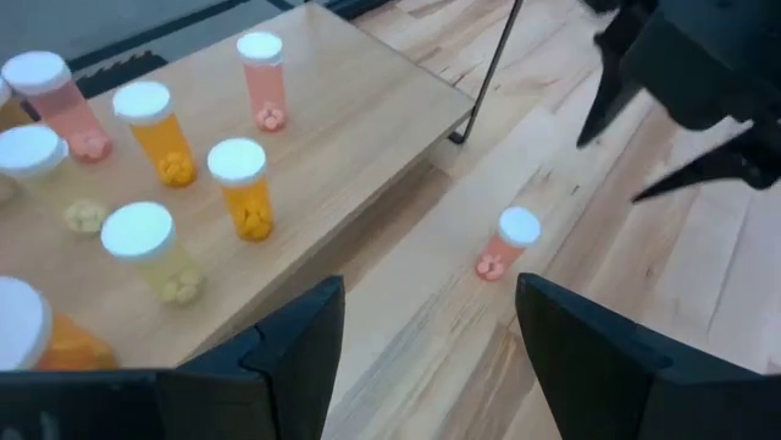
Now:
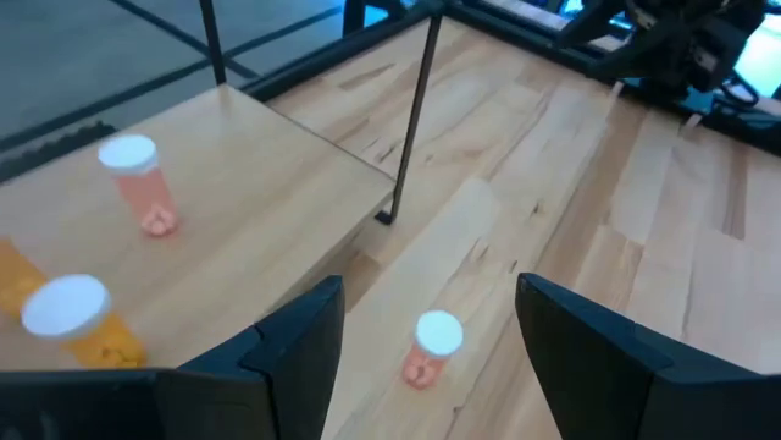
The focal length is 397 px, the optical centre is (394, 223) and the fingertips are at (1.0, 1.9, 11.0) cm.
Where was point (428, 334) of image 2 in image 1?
[510, 226]
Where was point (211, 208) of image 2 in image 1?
[311, 112]
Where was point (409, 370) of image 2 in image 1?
[481, 266]
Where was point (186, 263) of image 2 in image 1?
[294, 155]
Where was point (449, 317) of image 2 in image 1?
[528, 214]
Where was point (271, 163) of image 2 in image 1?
[361, 76]
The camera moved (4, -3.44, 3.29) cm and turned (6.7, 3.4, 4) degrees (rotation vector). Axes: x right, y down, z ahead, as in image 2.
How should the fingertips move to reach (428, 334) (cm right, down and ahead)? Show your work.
Same point in image 1: (510, 226)
Lens distortion: small
With the camera's turn undone = (510, 226) rotated by (-6.7, -3.4, -4) degrees = (487, 265)
Shift in y = 265 − 334 = -69 px
Pixels from centre = 265 − 223 = 42 px
Depth = (focal length × move down − pixels from centre × move ahead) ÷ shift = (397 × (-3.44) − 42 × 3.29) ÷ (-69) = (-1365.68 − 138.18) ÷ (-69) = -1503.86 ÷ (-69) = 21.8 cm
Right of the camera = (x − centre x) × depth ÷ focal length = (428 − 394) × 21.8 ÷ 397 = 1.9 cm
Down from the camera = (y − centre y) × depth ÷ focal length = (334 − 223) × 21.8 ÷ 397 = 6.1 cm
Offset = (right, down, depth) − fingertips = (1.9, 6.1, 21.8) − (1.0, 1.9, 11.0) = (0.9, 4.2, 10.8) cm
If I closed now, would that point be between the fingertips? no
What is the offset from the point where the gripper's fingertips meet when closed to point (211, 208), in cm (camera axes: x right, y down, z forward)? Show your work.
Same point in image 1: (311, 112)
Lens distortion: small
With the camera's turn undone = (311, 112) rotated by (-6.7, -3.4, -4) degrees = (283, 166)
Shift in x = 283 − 211 = 72 px
Pixels from centre = 283 − 394 = -111 px
Depth = (focal length × move right − pixels from centre × move ahead) ÷ shift = (397 × 4 − (-111) × 3.29) ÷ 72 = (1588 − (-365.19)) ÷ 72 = 1953.19 ÷ 72 = 27.1 cm
Right of the camera = (x − centre x) × depth ÷ focal length = (211 − 394) × 27.1 ÷ 397 = -12.5 cm
Down from the camera = (y − centre y) × depth ÷ focal length = (208 − 223) × 27.1 ÷ 397 = -1.0 cm
Offset = (right, down, depth) − fingertips = (-12.5, -1.0, 27.1) − (1.0, 1.9, 11.0) = (-13.5, -2.9, 16.1) cm
If I closed now, would that point be between the fingertips? no
